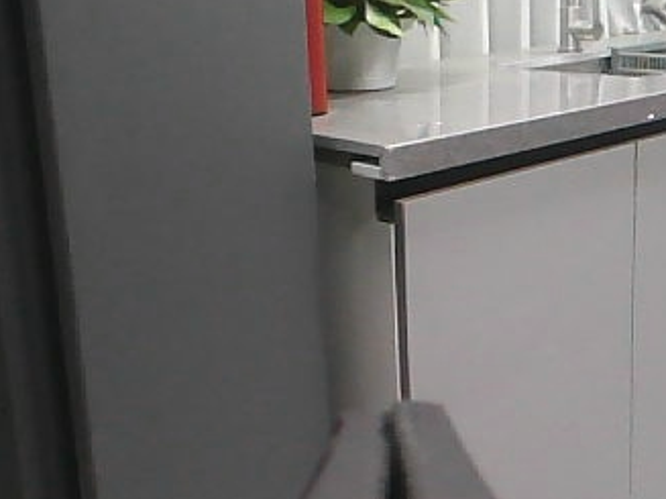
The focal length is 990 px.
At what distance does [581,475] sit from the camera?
1412mm

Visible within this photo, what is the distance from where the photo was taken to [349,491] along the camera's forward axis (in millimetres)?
92

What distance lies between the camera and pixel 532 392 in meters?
1.308

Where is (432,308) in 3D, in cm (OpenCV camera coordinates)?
(11.7, 6.9, 116.4)

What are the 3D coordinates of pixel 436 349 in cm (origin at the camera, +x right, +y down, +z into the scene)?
(12.3, 11.8, 117.6)

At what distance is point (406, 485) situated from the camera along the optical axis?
0.307 feet

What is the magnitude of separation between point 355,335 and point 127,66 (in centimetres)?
48.8

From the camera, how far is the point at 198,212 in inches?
32.55

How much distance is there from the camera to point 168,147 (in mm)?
788

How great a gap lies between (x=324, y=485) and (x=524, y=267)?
3.916ft

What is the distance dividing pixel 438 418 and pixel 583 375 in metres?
1.325

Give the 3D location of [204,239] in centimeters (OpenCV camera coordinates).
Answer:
(-10.6, -0.9, 83.8)

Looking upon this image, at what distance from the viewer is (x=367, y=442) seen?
10.4cm

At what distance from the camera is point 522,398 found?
1.296 m

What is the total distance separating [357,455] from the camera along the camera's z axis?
100 mm

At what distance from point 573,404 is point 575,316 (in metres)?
0.124
